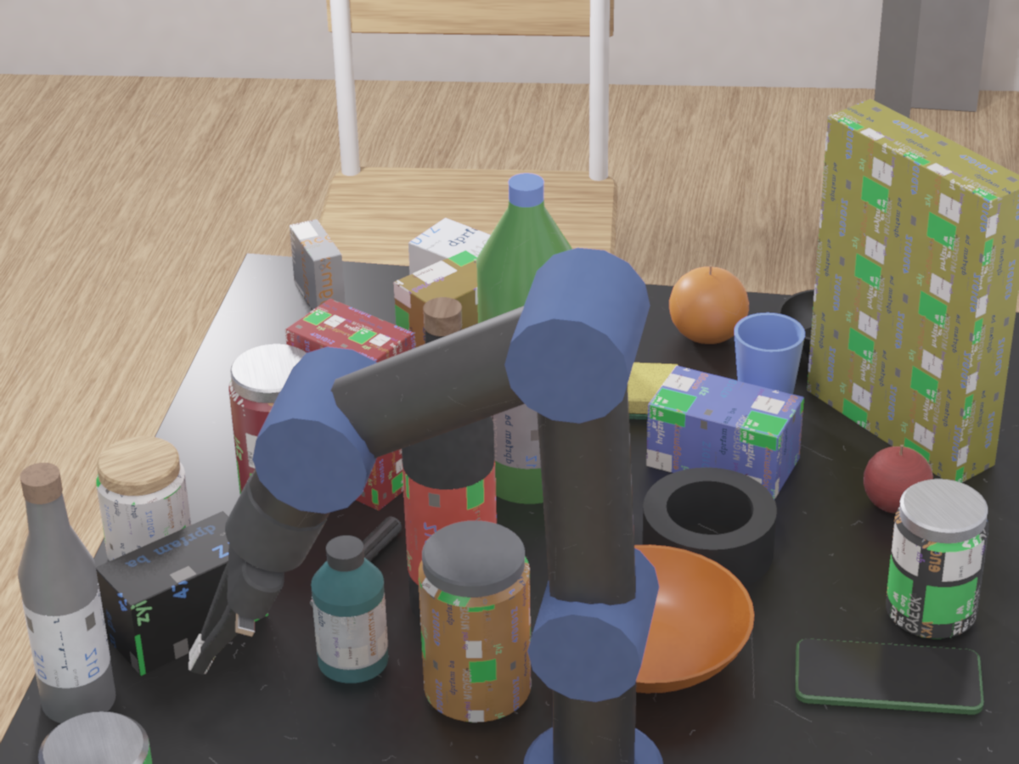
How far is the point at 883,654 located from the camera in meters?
1.82

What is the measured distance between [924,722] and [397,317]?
24.54 inches

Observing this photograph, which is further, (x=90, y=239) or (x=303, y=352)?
(x=90, y=239)

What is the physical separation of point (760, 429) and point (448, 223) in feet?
1.40

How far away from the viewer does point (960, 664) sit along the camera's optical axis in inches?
71.19

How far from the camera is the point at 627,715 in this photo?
5.345ft

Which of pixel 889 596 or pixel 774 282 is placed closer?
pixel 889 596

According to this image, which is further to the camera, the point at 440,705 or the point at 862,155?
the point at 862,155

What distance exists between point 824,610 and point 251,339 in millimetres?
682

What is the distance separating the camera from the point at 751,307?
2.27 m

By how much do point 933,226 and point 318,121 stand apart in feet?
8.90

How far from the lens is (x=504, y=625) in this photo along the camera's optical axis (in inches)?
67.56

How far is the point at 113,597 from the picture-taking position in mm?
1808

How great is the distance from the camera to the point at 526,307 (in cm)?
144.9

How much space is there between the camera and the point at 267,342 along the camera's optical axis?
87.76 inches

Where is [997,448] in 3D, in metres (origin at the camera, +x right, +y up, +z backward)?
(0.457, -0.062, -2.063)

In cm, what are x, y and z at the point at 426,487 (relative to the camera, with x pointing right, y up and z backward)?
(-6.7, -8.6, -178.3)

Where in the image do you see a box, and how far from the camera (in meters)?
(724,427), 1.984 meters
